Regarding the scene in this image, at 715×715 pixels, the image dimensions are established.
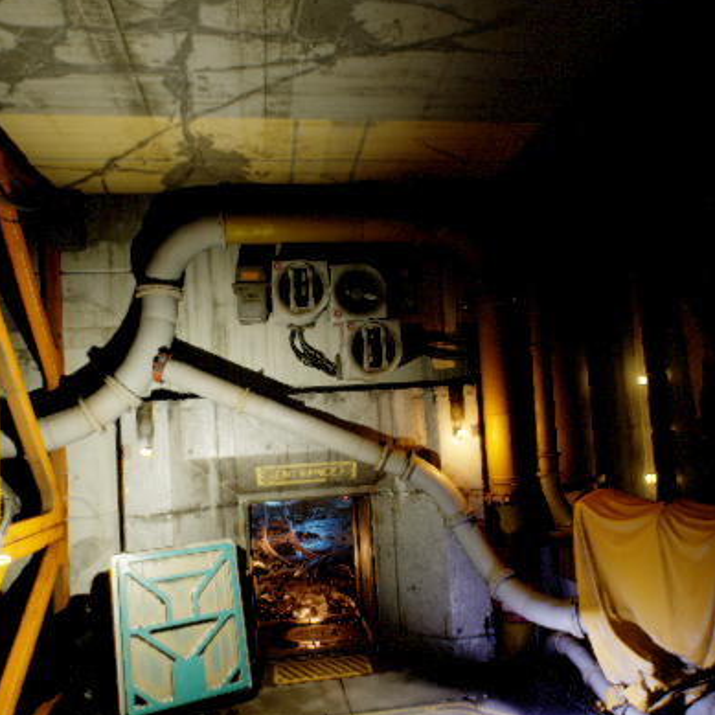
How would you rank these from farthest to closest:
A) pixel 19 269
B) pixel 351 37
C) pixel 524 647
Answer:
pixel 524 647 > pixel 19 269 > pixel 351 37

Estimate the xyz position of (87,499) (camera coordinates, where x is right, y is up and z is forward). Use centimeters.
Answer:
(-385, -203, 818)

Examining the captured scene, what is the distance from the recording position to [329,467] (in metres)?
8.71

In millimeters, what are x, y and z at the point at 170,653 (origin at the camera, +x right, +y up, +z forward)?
(-2347, -3714, 7068)

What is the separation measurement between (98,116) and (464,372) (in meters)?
6.01

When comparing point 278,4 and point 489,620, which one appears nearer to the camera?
point 278,4

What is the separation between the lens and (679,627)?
19.1 ft

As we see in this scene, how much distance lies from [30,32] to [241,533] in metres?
6.53

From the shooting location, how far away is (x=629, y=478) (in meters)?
8.77

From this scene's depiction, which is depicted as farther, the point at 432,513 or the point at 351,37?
the point at 432,513

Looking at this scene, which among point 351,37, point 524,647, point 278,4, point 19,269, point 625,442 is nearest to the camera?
point 278,4

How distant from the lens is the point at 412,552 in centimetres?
869

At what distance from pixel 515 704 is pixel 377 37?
7.55 metres

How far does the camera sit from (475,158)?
851 cm

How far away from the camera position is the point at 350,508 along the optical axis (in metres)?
24.0

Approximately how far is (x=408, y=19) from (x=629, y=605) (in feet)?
21.4

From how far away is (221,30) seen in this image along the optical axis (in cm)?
560

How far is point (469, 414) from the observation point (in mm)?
8781

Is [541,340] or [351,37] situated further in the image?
[541,340]

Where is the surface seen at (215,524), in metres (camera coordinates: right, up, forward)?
(-2.07, -2.46, 8.39)

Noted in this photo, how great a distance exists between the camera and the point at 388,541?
889 cm

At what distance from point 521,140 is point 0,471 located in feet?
27.7

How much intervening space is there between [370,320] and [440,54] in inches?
139
